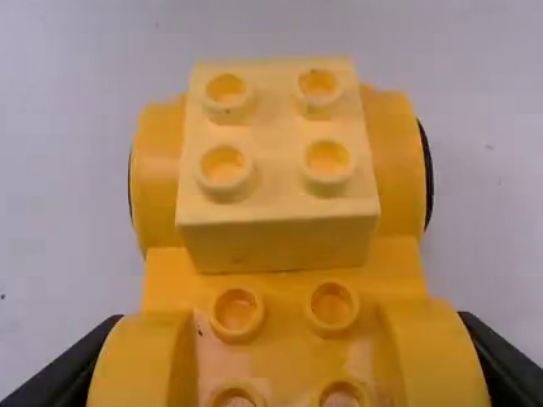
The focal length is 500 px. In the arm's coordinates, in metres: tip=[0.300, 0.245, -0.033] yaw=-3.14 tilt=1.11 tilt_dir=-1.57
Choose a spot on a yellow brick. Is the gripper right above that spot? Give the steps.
Yellow brick: pixel (278, 192)
Spot straight below the gripper: (295, 342)
Offset right in the picture ≈ -0.002 m
Offset up in the picture ≈ 0.013 m
Picture right, in the arm's axes = (cos(yaw), sin(yaw)) = (cos(-3.14), sin(-3.14)) = (-1.000, -0.002)
Picture up, in the arm's axes = (-sin(yaw), cos(yaw)) = (0.002, -1.000)
Move = offset right × picture right + offset up × picture up = -0.002 × (-1.000, -0.002) + 0.013 × (0.002, -1.000) = (0.002, -0.013) m
New position = tip + move = (0.300, 0.245) + (0.002, -0.013) = (0.302, 0.232) m
Distance to move = √(0.002² + (-0.013)²) = 0.013 m
Lined up (within 0.02 m)? 0.013 < 0.02, so yes
